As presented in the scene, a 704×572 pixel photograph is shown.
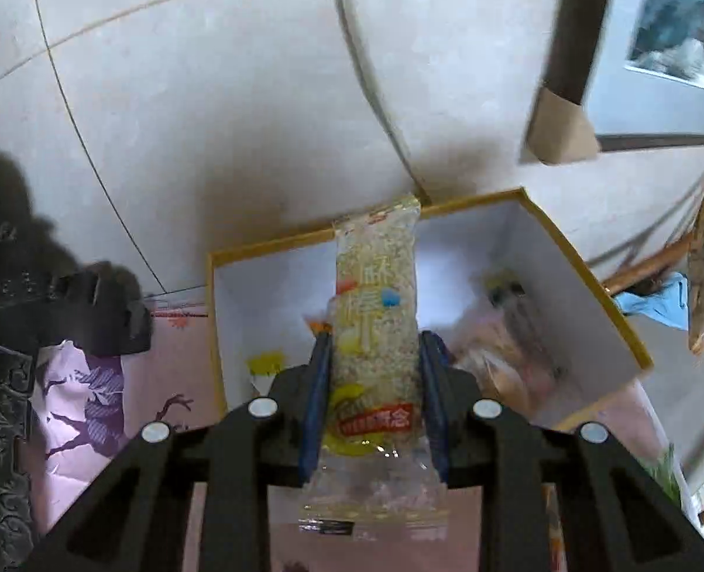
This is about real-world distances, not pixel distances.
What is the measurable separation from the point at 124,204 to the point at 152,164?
58 mm

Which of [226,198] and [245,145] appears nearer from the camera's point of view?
[245,145]

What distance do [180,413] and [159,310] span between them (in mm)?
137

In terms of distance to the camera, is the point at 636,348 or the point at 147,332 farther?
the point at 147,332

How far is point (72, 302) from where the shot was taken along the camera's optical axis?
0.279 m

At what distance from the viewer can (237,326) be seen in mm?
337

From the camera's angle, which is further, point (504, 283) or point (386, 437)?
point (504, 283)

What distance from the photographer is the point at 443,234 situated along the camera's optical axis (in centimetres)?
35.7

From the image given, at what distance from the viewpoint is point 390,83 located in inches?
11.07

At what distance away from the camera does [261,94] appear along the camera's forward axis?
262 mm

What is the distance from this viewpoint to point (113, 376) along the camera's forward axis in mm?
345

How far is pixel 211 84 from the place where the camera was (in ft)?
0.792

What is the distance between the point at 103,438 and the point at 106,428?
1.3cm

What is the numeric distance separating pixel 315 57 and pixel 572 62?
25.0 cm

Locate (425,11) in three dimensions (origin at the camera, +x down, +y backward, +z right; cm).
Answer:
(-22.6, -22.9, 5.8)

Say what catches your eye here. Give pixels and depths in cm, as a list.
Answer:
- pink patterned cloth (99, 404): 32.2 cm

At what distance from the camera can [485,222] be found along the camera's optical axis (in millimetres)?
360

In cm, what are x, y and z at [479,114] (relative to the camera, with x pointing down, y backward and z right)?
(-17.8, -32.8, 13.3)
